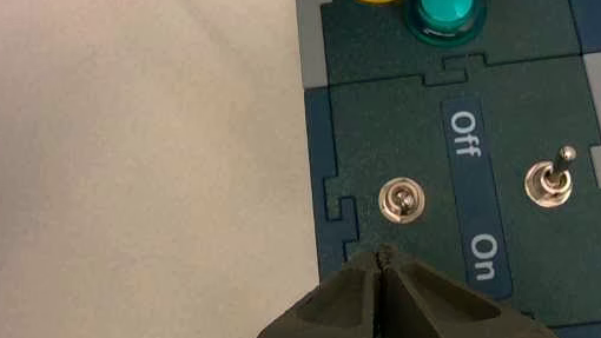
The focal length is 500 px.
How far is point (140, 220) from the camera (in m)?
0.29
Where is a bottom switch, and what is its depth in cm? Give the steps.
Pixel: (401, 201)
Endpoints: (378, 200), (424, 200)
Size in pixels = 424 - 378 = 46 px
True size ≈ 1.7 cm
Depth = focal length * true size / size in pixels = 500 * 1.7 / 46 = 18.5 cm
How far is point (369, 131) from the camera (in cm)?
19.5
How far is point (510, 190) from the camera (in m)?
0.18
